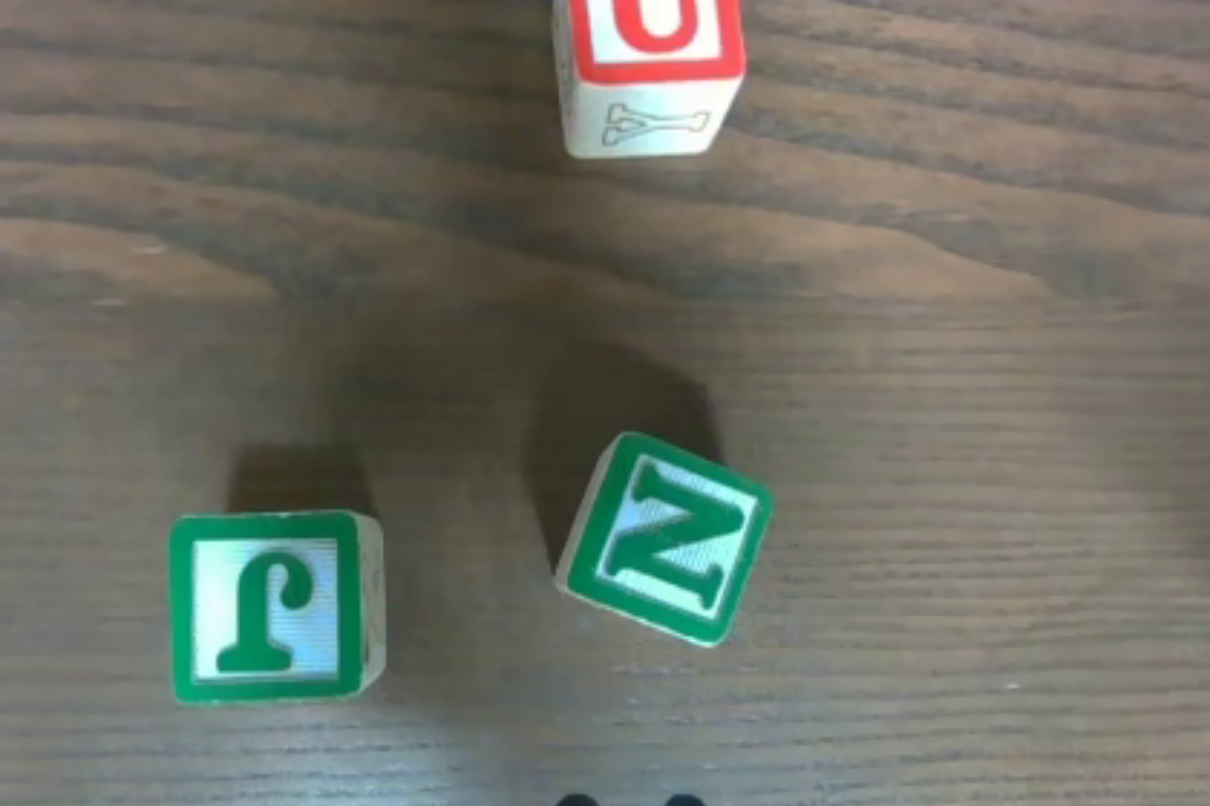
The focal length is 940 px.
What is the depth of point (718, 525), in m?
0.159
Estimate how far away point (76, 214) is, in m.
0.178
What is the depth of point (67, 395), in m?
0.176
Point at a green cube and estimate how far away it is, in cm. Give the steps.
Pixel: (666, 539)
Endpoints: (580, 504), (749, 569)
Apparent span = √((749 - 580)² + (569 - 504)²) = 181 px
Actual span ≈ 3.1 cm
Distance = focal length × actual span / apparent span = 940 × 3.1 / 181 = 16.1 cm
